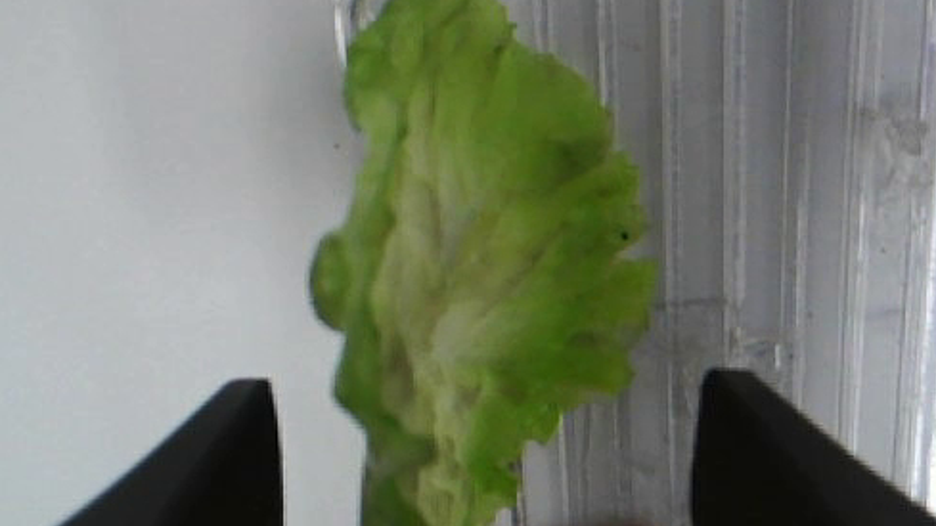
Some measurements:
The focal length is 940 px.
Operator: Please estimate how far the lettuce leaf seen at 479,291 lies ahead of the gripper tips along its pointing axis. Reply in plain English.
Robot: The forward distance from the fingertips along the gripper's pointing direction to the lettuce leaf seen at 479,291 is 38 mm.
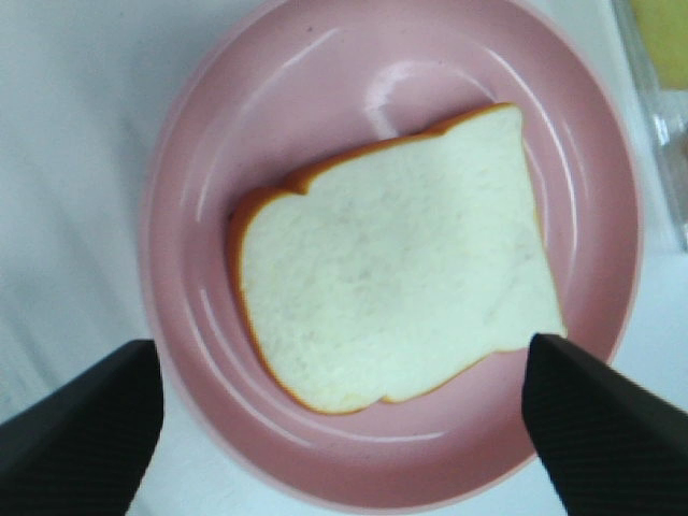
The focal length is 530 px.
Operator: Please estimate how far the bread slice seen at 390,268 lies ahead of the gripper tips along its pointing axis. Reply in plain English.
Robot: The forward distance from the fingertips along the gripper's pointing direction to the bread slice seen at 390,268 is 81 mm.
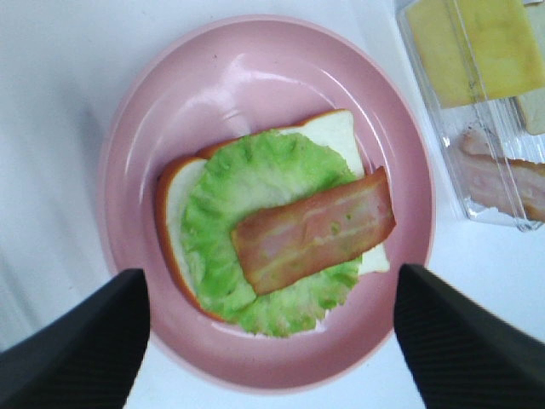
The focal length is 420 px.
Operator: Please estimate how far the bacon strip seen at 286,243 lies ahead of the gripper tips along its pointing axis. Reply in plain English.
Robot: The forward distance from the fingertips along the gripper's pointing direction to the bacon strip seen at 286,243 is 99 mm.
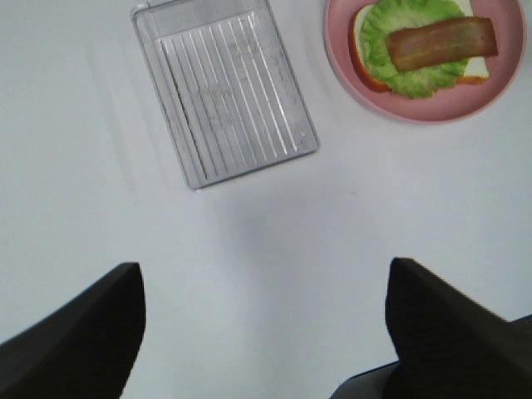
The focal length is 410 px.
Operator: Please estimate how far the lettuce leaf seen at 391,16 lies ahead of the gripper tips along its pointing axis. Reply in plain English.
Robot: The forward distance from the fingertips along the gripper's pointing direction to the lettuce leaf seen at 391,16 is 357 mm.
